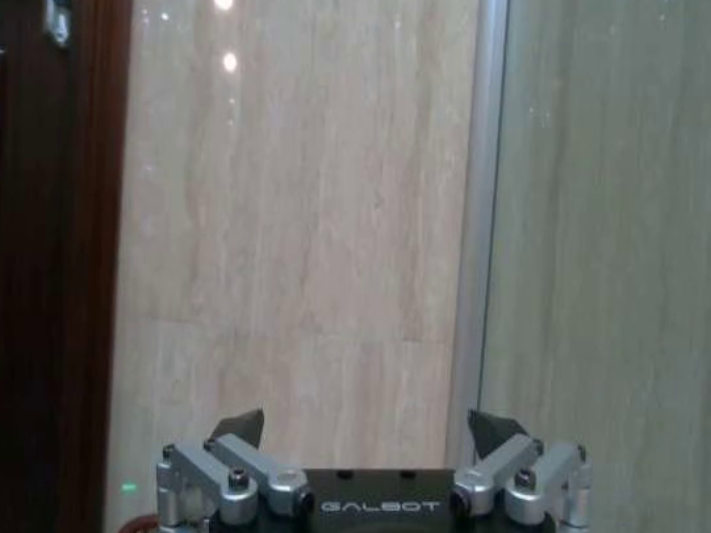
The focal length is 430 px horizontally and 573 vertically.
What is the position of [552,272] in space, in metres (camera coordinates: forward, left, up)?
(0.721, -0.328, -0.008)

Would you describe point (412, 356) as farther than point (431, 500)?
Yes

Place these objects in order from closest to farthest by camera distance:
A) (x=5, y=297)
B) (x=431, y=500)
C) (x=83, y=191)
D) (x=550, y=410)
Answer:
(x=431, y=500)
(x=83, y=191)
(x=5, y=297)
(x=550, y=410)

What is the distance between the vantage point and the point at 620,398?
29.95 inches

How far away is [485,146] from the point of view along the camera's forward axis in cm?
64.8

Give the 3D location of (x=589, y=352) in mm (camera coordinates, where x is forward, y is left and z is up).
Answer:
(743, -402, -112)

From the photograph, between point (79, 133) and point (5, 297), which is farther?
point (5, 297)

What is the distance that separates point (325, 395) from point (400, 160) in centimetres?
28.6

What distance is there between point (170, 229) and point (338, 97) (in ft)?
0.89

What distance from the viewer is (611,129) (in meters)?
0.74

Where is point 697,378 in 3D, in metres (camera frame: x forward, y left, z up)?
(0.837, -0.660, -0.164)

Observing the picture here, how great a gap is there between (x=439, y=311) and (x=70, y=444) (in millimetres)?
524

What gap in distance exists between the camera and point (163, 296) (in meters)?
0.56

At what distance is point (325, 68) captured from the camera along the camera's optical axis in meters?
0.62

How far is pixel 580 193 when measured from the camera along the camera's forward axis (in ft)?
2.42

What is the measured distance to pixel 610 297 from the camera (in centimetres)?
73.8

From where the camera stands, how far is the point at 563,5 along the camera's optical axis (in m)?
0.72

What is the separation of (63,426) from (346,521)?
1.787 ft

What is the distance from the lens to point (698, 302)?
837mm

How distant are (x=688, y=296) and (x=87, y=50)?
1046 mm

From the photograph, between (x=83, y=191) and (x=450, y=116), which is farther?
(x=450, y=116)

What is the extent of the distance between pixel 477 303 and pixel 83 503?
570mm

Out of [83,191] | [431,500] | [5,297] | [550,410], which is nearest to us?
[431,500]
